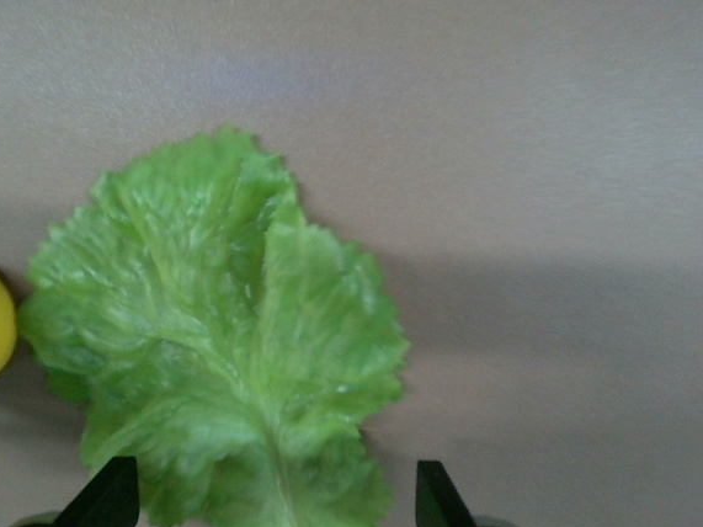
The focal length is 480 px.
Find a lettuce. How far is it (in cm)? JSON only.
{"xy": [225, 341], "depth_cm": 15.0}
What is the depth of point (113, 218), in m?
0.146
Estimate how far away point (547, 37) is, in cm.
14.3
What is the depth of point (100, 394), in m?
0.158
